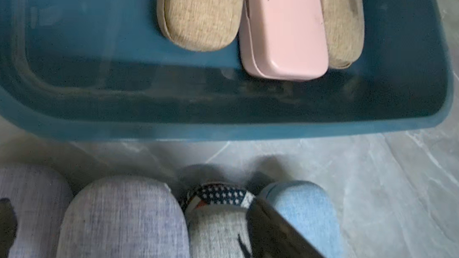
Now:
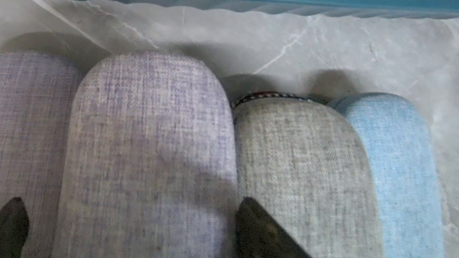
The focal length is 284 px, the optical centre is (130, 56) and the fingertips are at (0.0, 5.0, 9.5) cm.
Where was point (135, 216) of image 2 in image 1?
out of view
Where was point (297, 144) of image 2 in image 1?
[233, 250]
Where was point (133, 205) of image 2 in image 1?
out of view
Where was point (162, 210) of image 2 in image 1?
out of view
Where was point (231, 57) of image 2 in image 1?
[187, 150]
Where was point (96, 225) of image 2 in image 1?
out of view
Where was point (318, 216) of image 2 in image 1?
out of view
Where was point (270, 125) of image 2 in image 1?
[214, 234]
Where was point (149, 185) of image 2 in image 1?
out of view
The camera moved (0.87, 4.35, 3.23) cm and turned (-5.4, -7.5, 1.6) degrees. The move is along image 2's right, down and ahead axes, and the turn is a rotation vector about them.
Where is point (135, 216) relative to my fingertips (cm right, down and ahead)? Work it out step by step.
Same point in image 1: out of view, so can't triangulate
Depth ~ 8.4 cm
Right of the camera ~ 0.1 cm
Down from the camera ~ 4.5 cm
Offset = (right, down, depth) - fingertips = (0.1, 4.5, 8.4) - (0.0, 5.0, 9.5) = (0.1, -0.5, -1.1) cm
Would closing now pinch that exact spot? maybe
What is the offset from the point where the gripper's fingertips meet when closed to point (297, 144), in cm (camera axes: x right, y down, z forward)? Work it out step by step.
Same point in image 1: (233, 250)
Lens distortion: small, but non-square pixels can throw off triangulation
Depth ~ 10.7 cm
Right of the camera ~ 6.3 cm
Down from the camera ~ 3.1 cm
Offset = (right, down, depth) - fingertips = (6.3, 3.1, 10.7) - (0.0, 5.0, 9.5) = (6.3, -1.9, 1.2) cm
Would closing now pinch that exact spot? no
